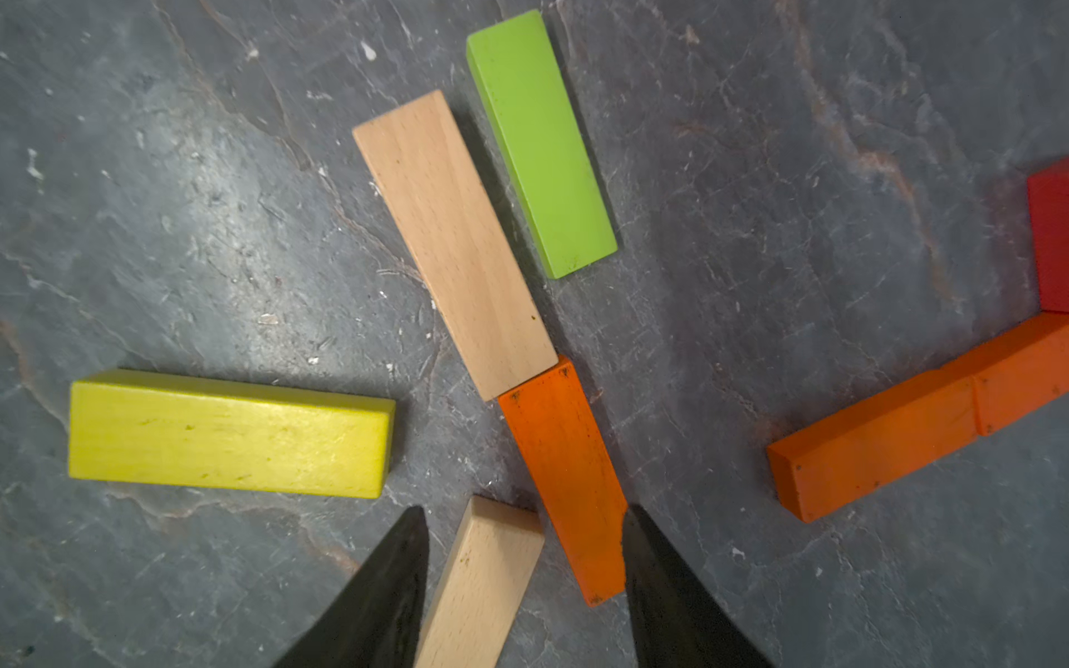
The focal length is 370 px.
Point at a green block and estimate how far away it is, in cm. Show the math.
Location: (510, 52)
Edges: (505, 158), (579, 132)
Apparent span = √((579 − 505)² + (158 − 132)²) = 78 px
Real span ≈ 2.7 cm
Depth = focal length × real span ÷ apparent span = 370 × 2.7 ÷ 78 = 12.8 cm
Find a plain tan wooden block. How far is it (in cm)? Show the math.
Location: (413, 149)
Edges: (418, 266), (500, 227)
Apparent span = √((500 − 418)² + (266 − 227)²) = 91 px
Real span ≈ 2.9 cm
Depth = focal length × real span ÷ apparent span = 370 × 2.9 ÷ 91 = 11.8 cm
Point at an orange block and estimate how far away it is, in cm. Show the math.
Location: (547, 409)
Edges: (541, 496), (612, 465)
Apparent span = √((612 − 541)² + (496 − 465)²) = 77 px
Real span ≈ 2.9 cm
Depth = focal length × real span ÷ apparent span = 370 × 2.9 ÷ 77 = 13.9 cm
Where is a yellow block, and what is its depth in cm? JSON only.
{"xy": [157, 427], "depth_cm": 11.7}
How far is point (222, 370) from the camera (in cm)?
13.0
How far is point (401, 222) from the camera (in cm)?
11.9
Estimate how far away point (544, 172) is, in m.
0.127
